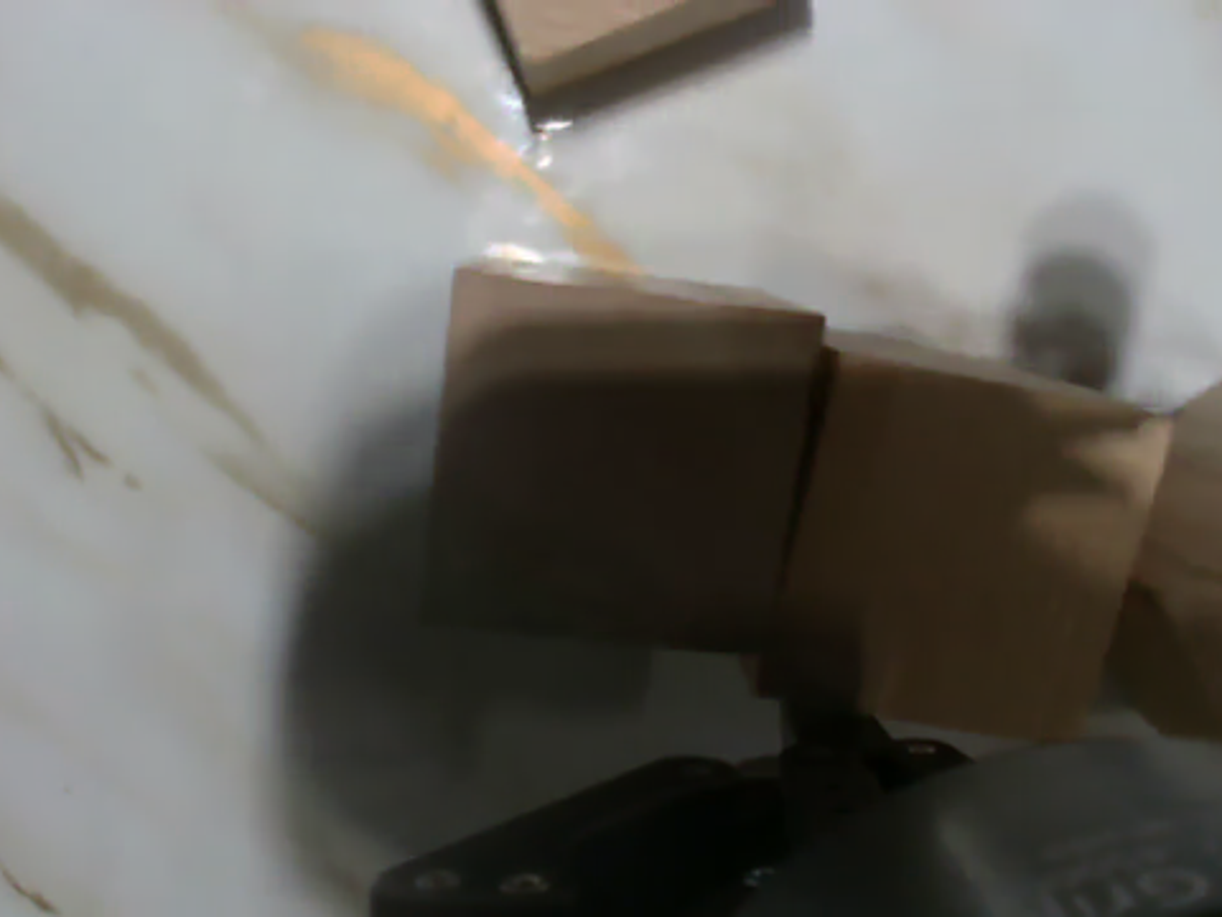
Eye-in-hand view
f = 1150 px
Planning a pinch grasp: is the block seen at (627, 380) narrower than the 3.8cm finger gap? Answer yes or no.
=> No
How far away from the viewer does the block seen at (627, 380) sit?
=> 17.9cm
